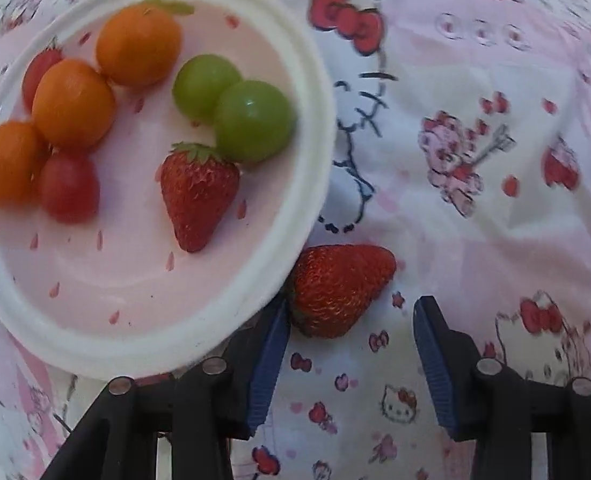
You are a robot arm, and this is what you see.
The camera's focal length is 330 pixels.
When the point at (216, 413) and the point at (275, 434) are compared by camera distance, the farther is the point at (275, 434).
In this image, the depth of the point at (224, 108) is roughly 117 millimetres.
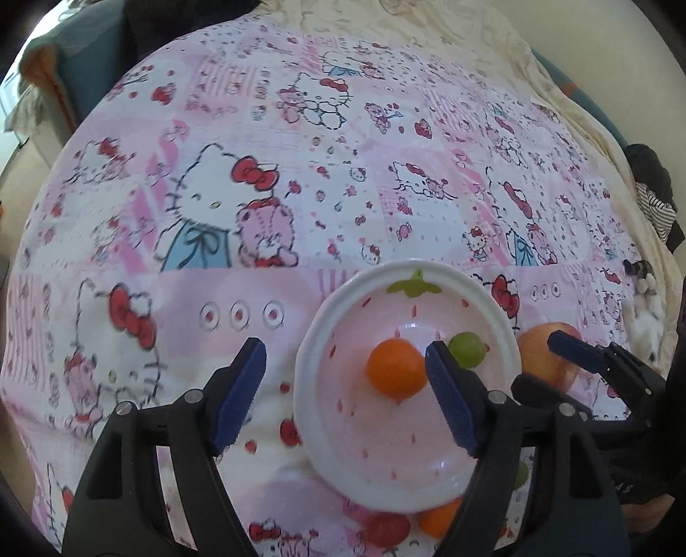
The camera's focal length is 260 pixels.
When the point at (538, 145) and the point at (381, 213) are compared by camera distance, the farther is the point at (538, 145).
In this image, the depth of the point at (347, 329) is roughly 185 millimetres.
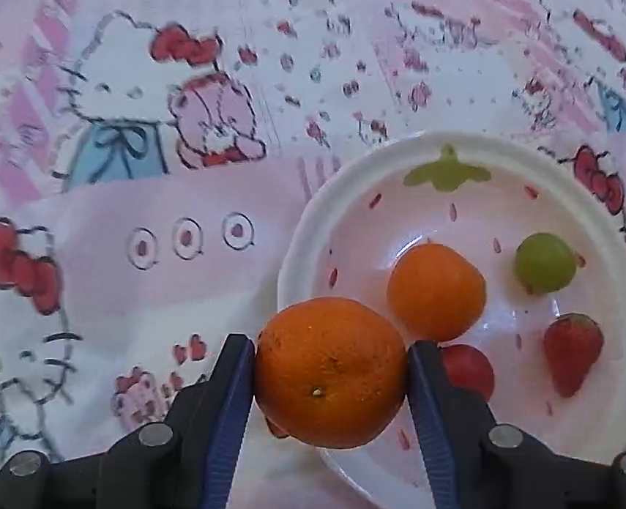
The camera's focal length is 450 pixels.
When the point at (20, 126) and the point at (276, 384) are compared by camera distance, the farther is the point at (20, 126).
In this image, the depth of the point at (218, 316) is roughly 189 millimetres.
